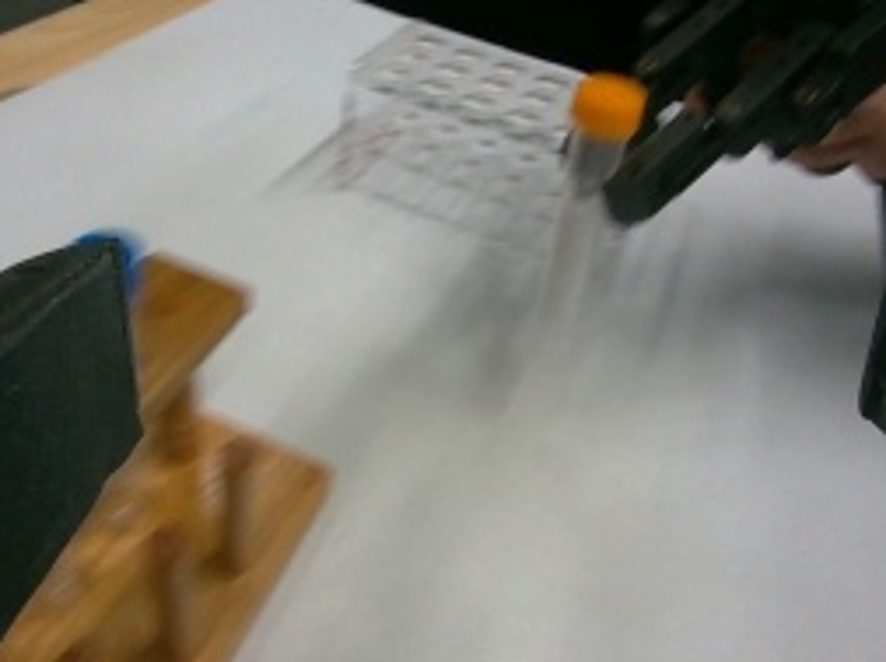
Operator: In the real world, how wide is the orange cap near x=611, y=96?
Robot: Best guess: 2.1 centimeters.
